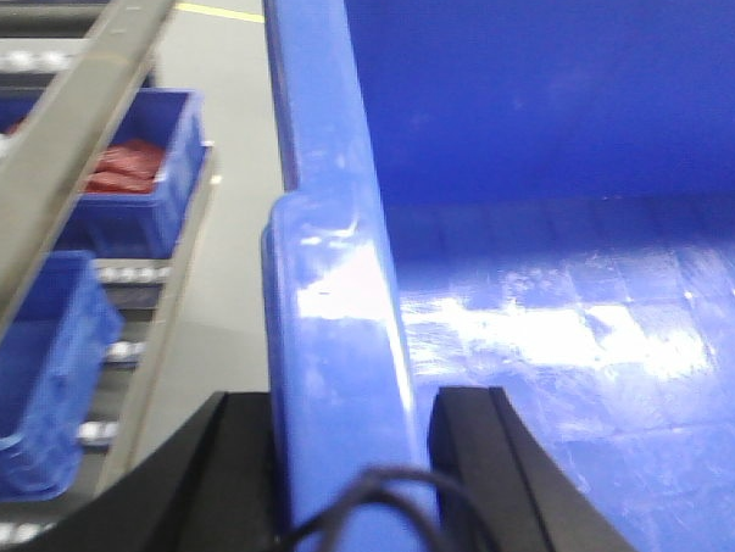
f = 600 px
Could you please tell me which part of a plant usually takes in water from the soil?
The roots usually take in water from the soil.

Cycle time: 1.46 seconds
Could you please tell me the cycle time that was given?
The cycle time given is 1.46 seconds.

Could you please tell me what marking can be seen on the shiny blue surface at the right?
It has faint lines that form a grid.

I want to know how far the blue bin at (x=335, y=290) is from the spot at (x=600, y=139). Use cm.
24.8 centimeters

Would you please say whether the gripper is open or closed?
Partly open, around a blue edge.

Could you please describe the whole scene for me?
A large, shiny blue container fills the right side of the view, with dark gripper fingers near the bottom. On the left, smaller blue bins sit behind a metal rail beside what look like rollers, and one of them holds something red.

